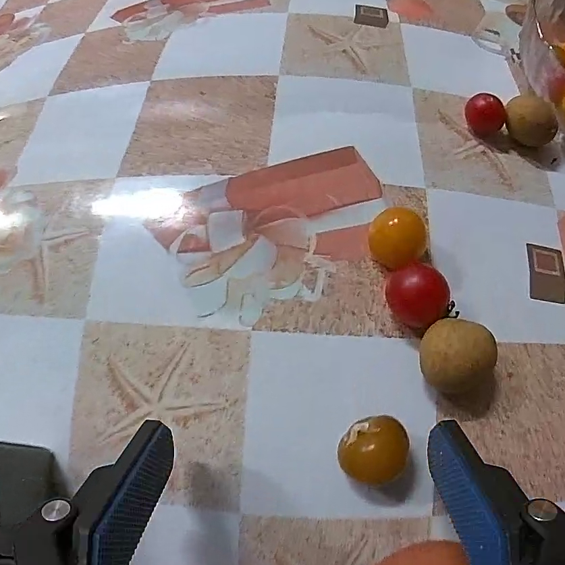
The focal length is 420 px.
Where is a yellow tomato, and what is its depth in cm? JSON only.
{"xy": [374, 450], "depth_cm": 11.8}
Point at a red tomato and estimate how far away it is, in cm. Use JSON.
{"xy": [418, 287], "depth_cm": 13.2}
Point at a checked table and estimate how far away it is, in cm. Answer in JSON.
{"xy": [203, 125], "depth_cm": 17.0}
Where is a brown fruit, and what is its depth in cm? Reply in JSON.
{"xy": [458, 356], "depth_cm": 12.1}
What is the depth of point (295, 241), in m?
0.155
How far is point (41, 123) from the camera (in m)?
0.174
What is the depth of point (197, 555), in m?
0.123
